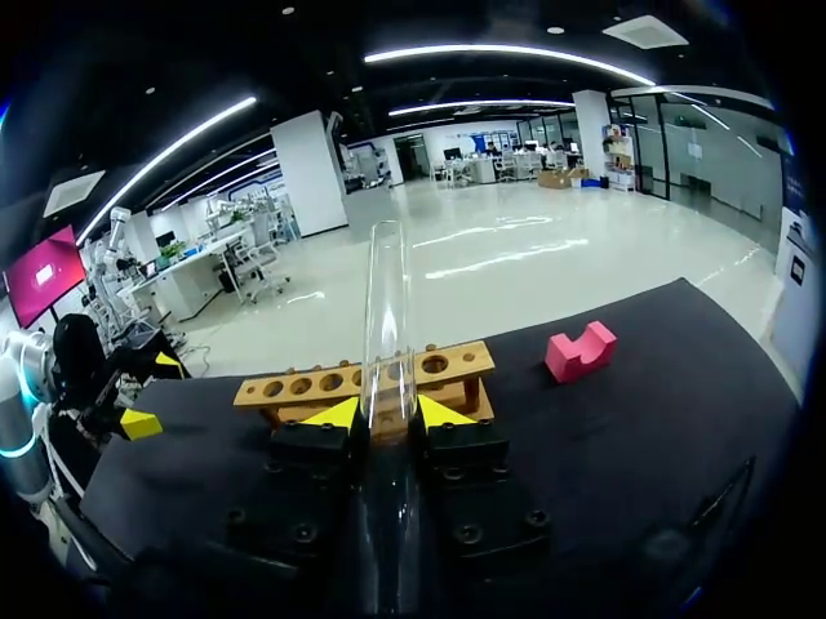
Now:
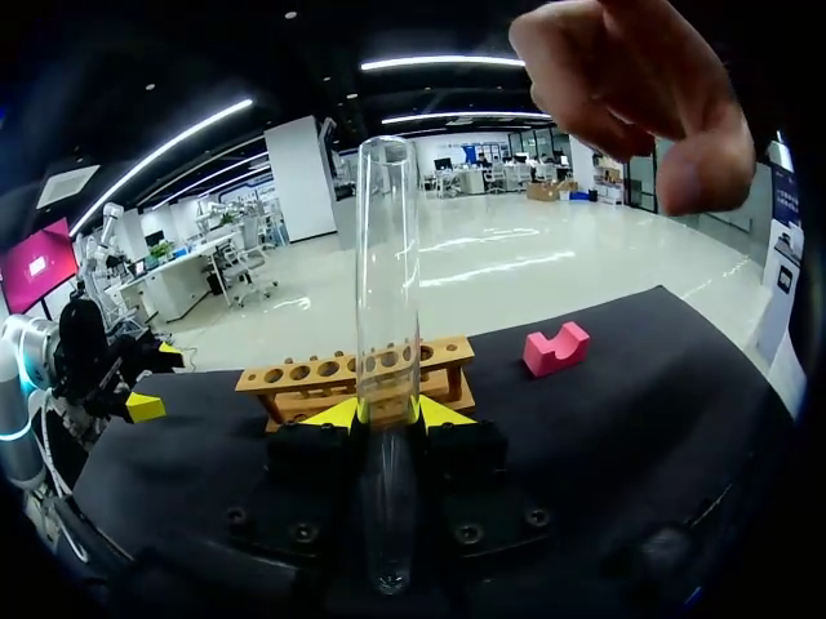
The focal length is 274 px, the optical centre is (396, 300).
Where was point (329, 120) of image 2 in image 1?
[336, 114]
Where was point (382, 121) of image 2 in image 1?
[389, 113]
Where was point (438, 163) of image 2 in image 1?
[447, 153]
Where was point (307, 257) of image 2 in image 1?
[319, 251]
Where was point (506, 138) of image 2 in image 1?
[515, 126]
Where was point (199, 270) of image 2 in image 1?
[210, 268]
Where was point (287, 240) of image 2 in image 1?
[298, 235]
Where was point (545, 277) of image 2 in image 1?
[559, 267]
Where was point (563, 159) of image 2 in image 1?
[573, 146]
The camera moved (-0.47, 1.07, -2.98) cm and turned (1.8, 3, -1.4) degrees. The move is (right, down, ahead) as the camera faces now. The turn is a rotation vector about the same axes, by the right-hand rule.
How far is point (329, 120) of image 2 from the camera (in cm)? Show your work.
In image 1: (336, 114)
Lens distortion: too large to triangulate
Depth ≈ 431.3 cm
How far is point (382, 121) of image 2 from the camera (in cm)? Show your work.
In image 1: (389, 113)
Lens distortion: too large to triangulate
Depth ≈ 529.5 cm
